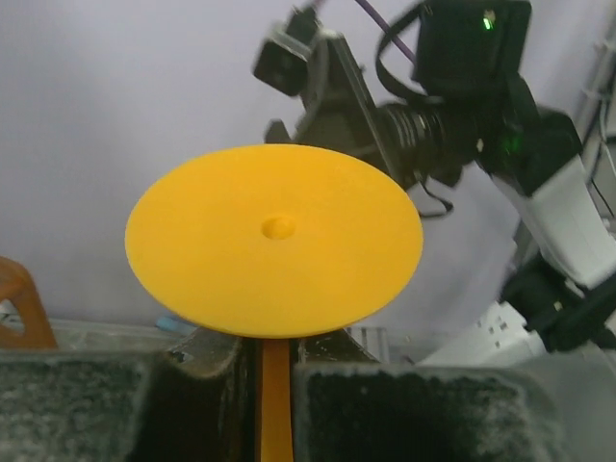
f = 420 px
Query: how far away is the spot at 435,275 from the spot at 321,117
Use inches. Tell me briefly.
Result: Estimated: 22.6 inches.
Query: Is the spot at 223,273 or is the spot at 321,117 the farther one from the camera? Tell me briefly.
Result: Farther: the spot at 321,117
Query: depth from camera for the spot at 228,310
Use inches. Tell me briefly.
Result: The spot at 228,310 sits about 3.4 inches away.
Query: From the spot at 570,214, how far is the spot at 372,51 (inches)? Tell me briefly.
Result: Somewhere around 12.9 inches.
